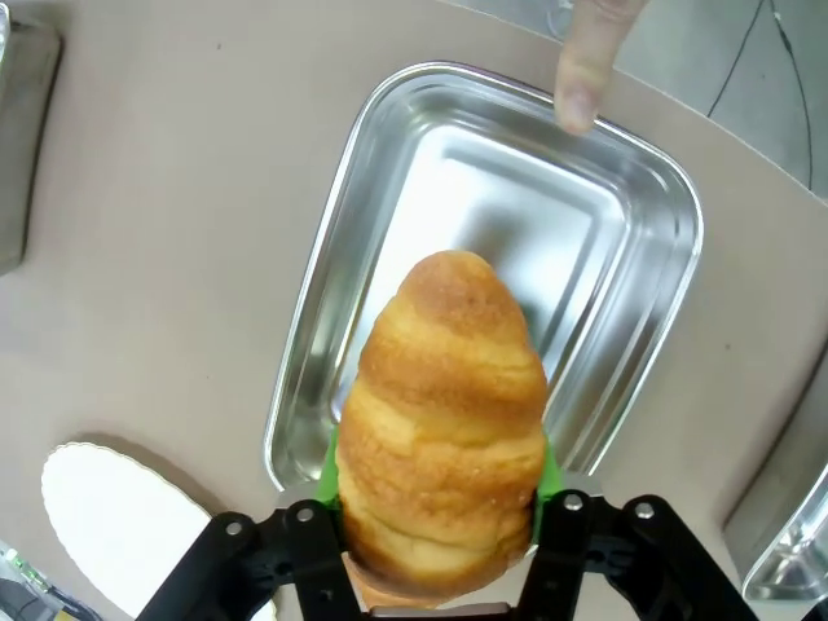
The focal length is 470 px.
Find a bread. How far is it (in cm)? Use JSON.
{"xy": [443, 427], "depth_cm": 9.9}
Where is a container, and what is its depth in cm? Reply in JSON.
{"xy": [621, 324], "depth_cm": 18.1}
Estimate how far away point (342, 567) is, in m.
0.08
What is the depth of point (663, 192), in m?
0.15
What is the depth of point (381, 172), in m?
0.17
